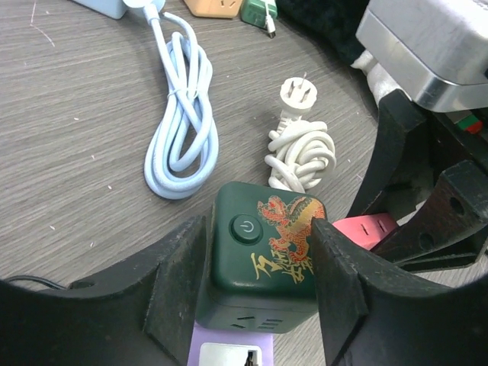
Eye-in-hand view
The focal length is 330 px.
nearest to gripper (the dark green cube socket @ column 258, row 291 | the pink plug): the dark green cube socket
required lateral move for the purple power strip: left
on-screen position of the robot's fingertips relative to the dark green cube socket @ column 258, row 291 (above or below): above
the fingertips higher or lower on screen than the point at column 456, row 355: higher
